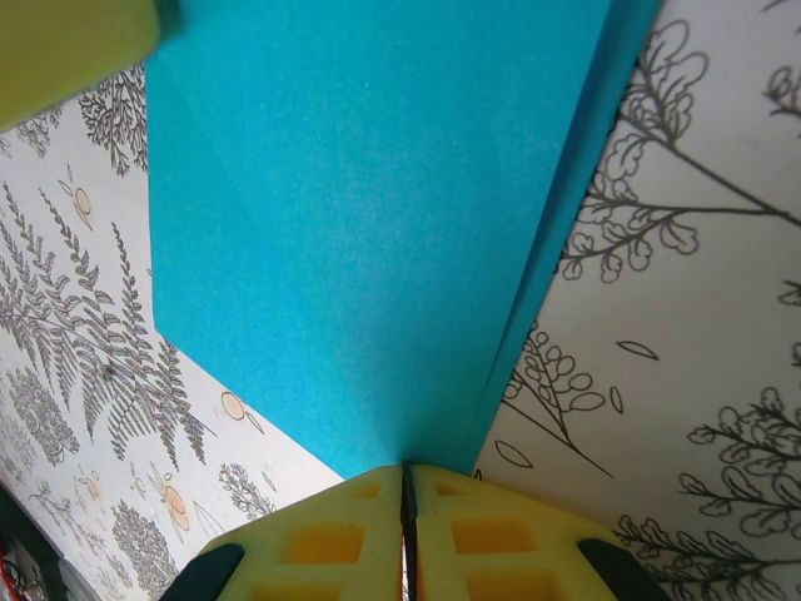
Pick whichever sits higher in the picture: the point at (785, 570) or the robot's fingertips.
The robot's fingertips.
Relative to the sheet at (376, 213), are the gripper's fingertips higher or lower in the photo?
Lower.
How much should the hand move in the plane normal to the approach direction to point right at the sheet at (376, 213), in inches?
Left 0.2 inches; up 2.0 inches.
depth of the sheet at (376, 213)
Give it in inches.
Roughly 3.0 inches.
